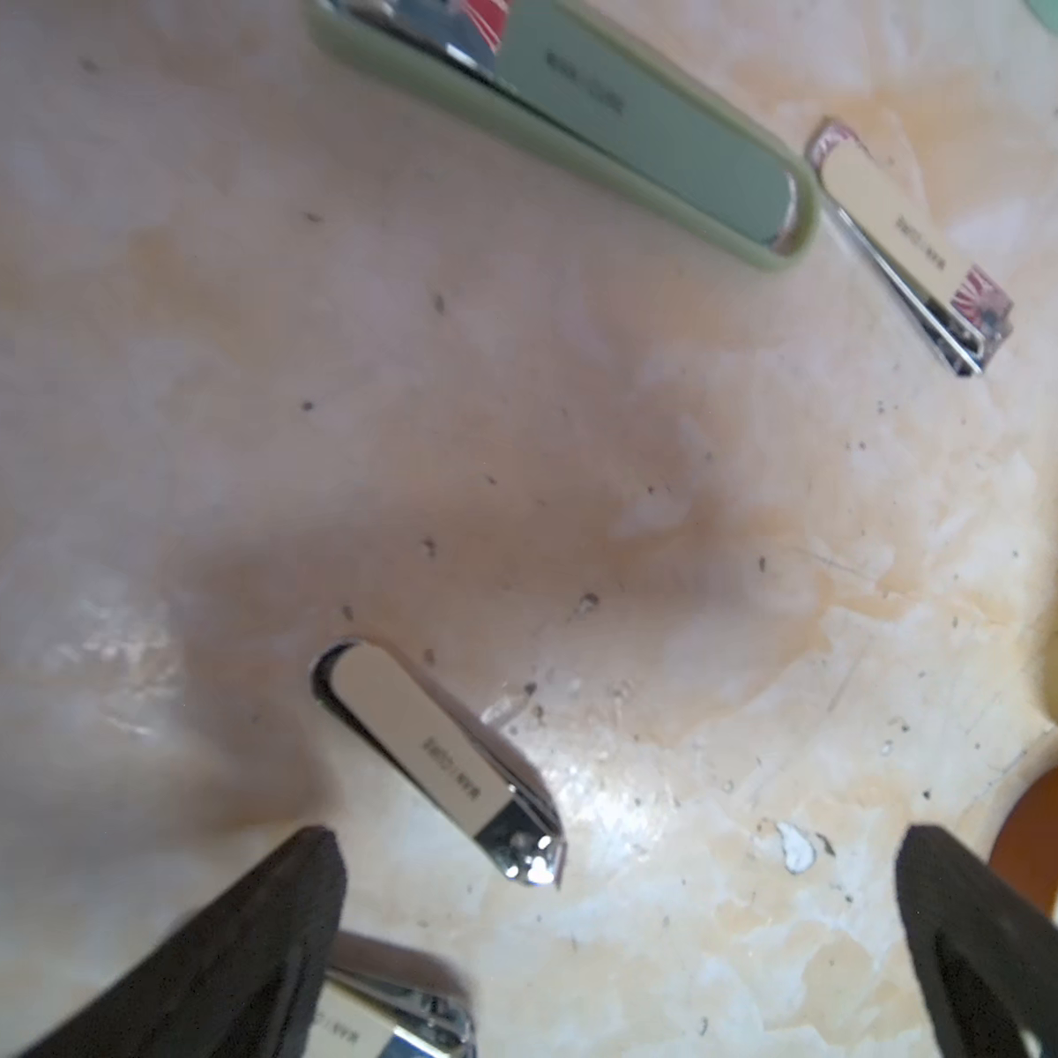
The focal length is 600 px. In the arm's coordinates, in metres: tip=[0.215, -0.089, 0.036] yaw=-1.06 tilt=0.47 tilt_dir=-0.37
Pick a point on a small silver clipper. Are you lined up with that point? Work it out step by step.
Small silver clipper: at (439, 761)
Going straight down, the gripper lands at: (568, 772)
Gap right in the picture ≈ -0.024 m
Gap up in the picture ≈ 0.011 m
Picture right, in the arm's axes = (cos(yaw), sin(yaw)) = (cos(-1.06), sin(-1.06)) = (0.489, -0.872)
Picture up, in the arm's axes = (-sin(yaw), cos(yaw)) = (0.872, 0.489)
Move = gap right × picture right + gap up × picture up = -0.024 × (0.489, -0.872) + 0.011 × (0.872, 0.489) = (-0.002, 0.026) m
Target = tip + move = (0.215, -0.089) + (-0.002, 0.026) = (0.213, -0.063) m
Distance to move = √((-0.002)² + 0.026²) = 0.026 m
Lined up (within 0.02 m)? 0.026 ≥ 0.02, so no
